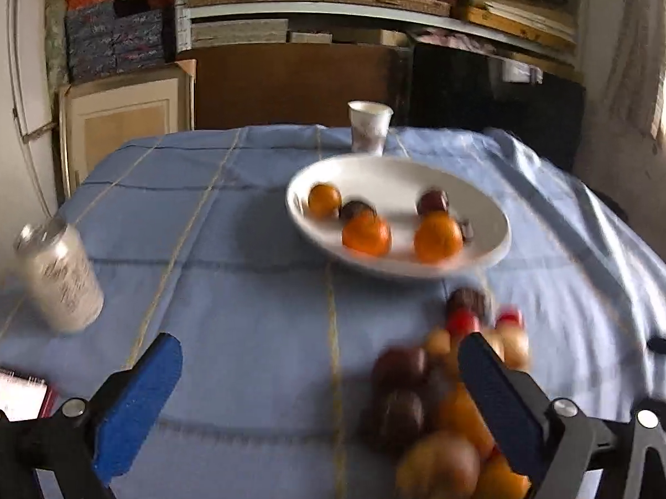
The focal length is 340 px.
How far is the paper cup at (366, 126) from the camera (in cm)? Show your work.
Physical span: about 6.2 cm
Endpoints: (351, 125), (388, 129)
Apparent span = sqrt((388 - 351)^2 + (129 - 125)^2) = 37 px
Distance = focal length * physical span / apparent span = 340 * 6.2 / 37 = 57.0 cm
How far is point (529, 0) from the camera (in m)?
1.100
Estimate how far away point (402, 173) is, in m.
0.467
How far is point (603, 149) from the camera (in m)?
1.181
